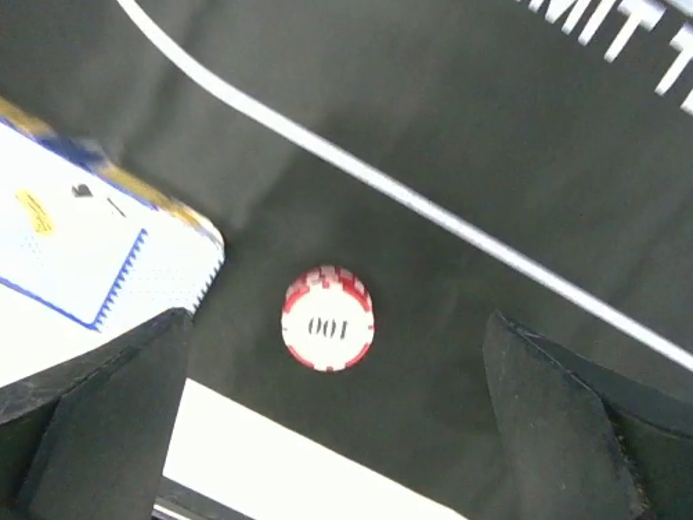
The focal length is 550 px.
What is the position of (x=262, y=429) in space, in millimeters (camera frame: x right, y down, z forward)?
(-43, 86, 276)

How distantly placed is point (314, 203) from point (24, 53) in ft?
0.453

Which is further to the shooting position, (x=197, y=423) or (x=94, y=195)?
(x=197, y=423)

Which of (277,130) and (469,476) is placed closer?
(277,130)

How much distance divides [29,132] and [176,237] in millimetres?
72

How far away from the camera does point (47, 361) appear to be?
26.9 centimetres

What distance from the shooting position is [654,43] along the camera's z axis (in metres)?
0.222

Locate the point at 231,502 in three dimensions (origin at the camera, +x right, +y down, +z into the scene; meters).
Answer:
(-0.061, 0.129, 0.290)

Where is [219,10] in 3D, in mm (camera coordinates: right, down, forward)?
(-52, -102, 221)

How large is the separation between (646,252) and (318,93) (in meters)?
0.164

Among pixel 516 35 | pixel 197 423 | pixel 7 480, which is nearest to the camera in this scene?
pixel 7 480

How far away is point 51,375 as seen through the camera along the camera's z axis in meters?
0.095

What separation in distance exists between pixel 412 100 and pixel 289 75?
0.053 metres

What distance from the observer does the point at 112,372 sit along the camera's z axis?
0.323 ft

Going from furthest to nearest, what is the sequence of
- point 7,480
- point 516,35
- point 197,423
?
point 197,423 → point 516,35 → point 7,480

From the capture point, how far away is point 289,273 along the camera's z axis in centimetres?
25.2

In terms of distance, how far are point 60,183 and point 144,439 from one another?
14.6 centimetres

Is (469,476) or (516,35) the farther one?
(469,476)

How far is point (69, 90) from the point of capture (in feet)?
0.758

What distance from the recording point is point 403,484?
0.932 ft

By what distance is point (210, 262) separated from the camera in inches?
9.08

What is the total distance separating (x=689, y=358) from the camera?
26.1 cm

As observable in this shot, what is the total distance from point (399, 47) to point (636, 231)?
134 millimetres
